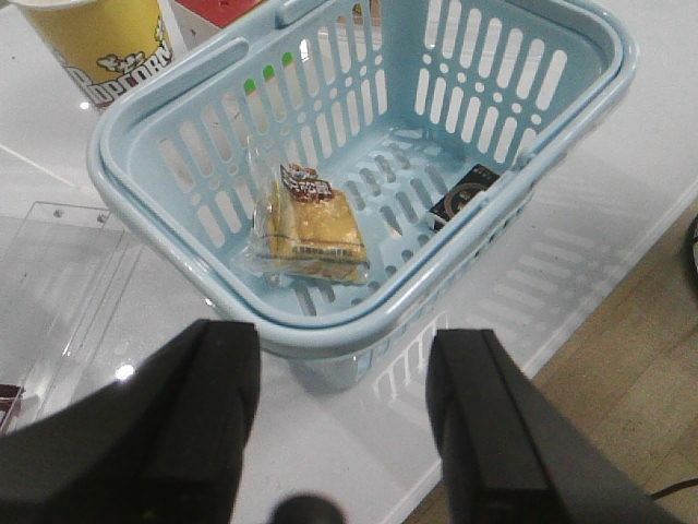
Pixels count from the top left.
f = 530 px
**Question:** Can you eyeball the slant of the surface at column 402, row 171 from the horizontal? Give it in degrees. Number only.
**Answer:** 0

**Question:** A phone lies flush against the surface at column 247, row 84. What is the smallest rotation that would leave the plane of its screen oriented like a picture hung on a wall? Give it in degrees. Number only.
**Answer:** 1

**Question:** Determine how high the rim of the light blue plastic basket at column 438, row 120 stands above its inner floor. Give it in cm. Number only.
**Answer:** 18.2

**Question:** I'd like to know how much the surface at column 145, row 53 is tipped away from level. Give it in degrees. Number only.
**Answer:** 84

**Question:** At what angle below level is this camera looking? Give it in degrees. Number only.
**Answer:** 60

